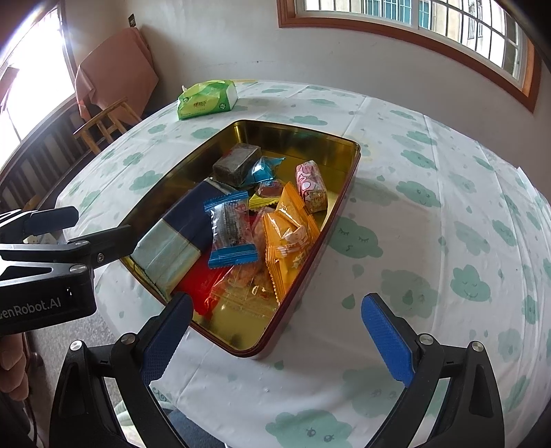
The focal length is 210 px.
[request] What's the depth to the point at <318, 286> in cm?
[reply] 17.6 centimeters
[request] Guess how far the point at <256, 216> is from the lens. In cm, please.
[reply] 19.2 centimeters
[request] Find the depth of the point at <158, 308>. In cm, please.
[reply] 17.1 centimeters
